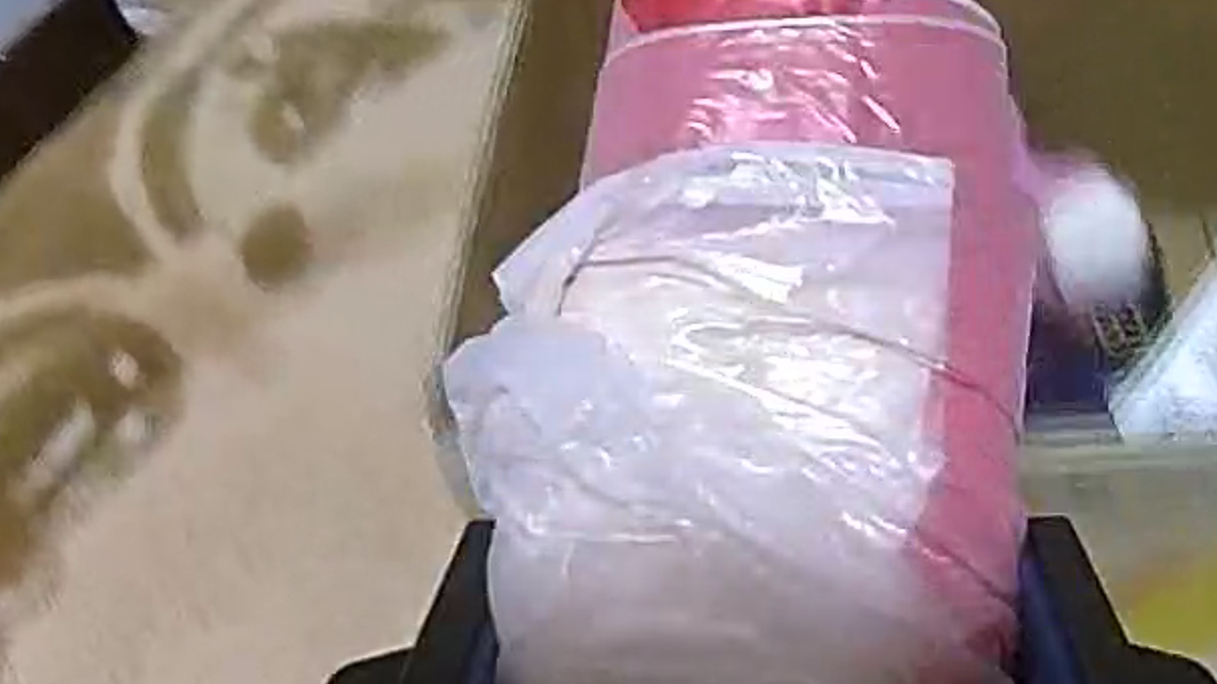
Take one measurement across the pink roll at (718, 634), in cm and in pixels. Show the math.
Physical size ≈ 4.5 cm
Endpoints: (496, 628), (1013, 644)
Size in pixels = √((1013 − 496)² + (644 − 628)²) = 517 px
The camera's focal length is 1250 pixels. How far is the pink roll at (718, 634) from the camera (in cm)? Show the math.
Depth = focal length × physical size / size in pixels = 1250 × 4.5 / 517 = 10.9 cm
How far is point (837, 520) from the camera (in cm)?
10.4
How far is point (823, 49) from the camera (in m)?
0.126
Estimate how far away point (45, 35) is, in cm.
116.7
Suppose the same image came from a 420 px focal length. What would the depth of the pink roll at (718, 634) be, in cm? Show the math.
Depth = focal length × physical size / size in pixels = 420 × 4.5 / 517 = 3.7 cm
